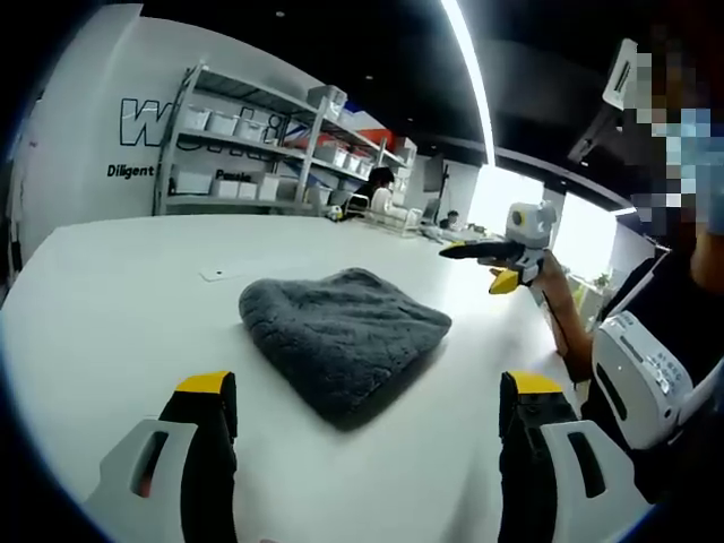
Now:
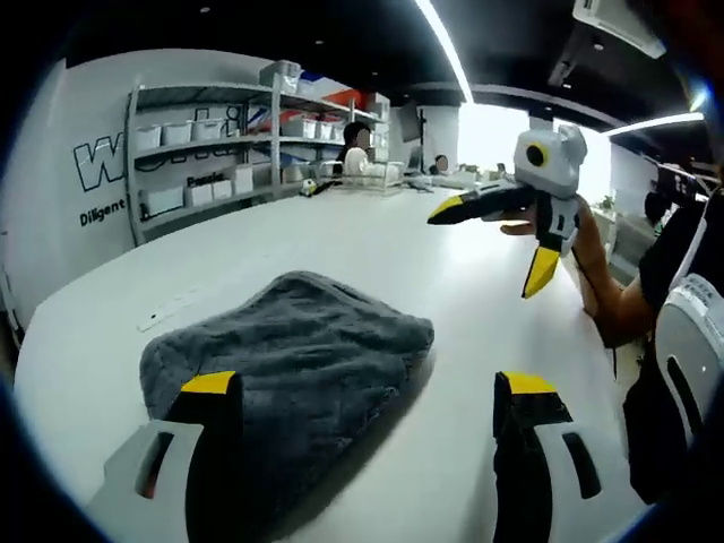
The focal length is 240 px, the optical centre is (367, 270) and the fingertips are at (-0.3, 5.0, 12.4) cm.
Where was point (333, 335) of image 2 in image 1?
[393, 308]
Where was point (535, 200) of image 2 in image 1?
[516, 252]
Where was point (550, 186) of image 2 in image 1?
[525, 240]
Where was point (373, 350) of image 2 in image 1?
[419, 320]
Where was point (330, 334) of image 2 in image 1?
[392, 307]
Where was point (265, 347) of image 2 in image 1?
[349, 305]
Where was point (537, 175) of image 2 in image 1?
[518, 233]
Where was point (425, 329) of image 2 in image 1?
[448, 317]
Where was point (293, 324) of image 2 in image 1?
[367, 297]
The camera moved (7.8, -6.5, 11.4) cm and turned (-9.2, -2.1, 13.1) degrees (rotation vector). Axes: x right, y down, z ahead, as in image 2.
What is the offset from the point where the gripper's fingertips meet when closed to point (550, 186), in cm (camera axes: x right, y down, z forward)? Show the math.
In image 1: (525, 240)
Lens distortion: too large to triangulate
Estimated depth ≈ 18.5 cm
Right of the camera ≈ 19.2 cm
Down from the camera ≈ -8.9 cm
From the fingertips = (right, down, depth) - fingertips = (19.2, -8.9, 18.5) - (-0.3, 5.0, 12.4) = (19.5, -13.9, 6.1) cm
Between the fingers? no
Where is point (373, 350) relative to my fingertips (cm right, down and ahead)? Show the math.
In image 1: (419, 320)
Lens distortion: small
With the camera's turn undone = (419, 320) rotated by (9.2, 2.1, -13.1) degrees = (433, 267)
Disparity in y = 267 - 350 = -83 px
Pixels from centre = 267 - 270 = -3 px
Depth = (focal length · move down - pixels from centre · move ahead) / disparity = (240 · (-6.5) - (-3) · 11.4) / (-83) = (-1560 - (-34.2)) / (-83) = -1525.8 / (-83) = 18.4 cm
Right of the camera ≈ 0.5 cm
Down from the camera ≈ 6.3 cm
From the fingertips = (right, down, depth) - fingertips = (0.5, 6.3, 18.4) - (-0.3, 5.0, 12.4) = (0.8, 1.3, 6.0) cm
Between the fingers? no
